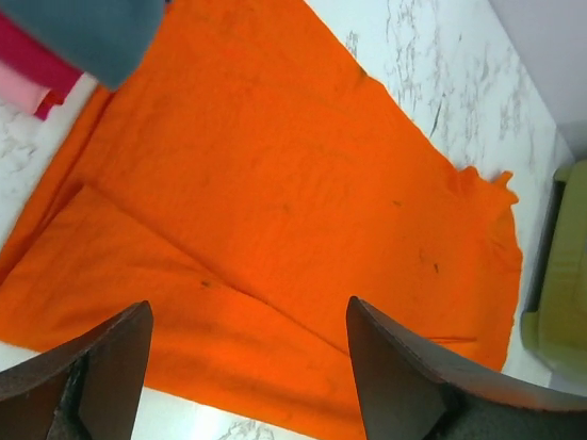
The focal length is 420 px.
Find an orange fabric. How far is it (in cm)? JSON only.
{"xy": [251, 186], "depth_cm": 33.0}
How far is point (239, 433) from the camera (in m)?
0.34
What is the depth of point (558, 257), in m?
0.63
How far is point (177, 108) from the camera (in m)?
0.29
